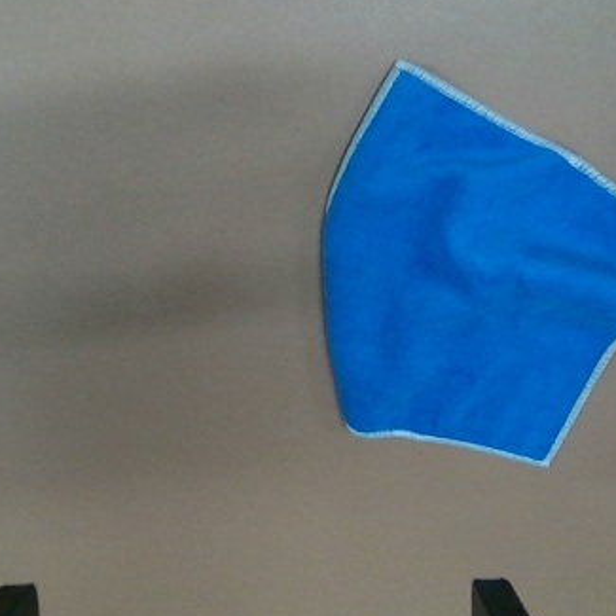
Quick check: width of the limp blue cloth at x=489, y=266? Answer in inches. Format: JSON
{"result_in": 8.6}
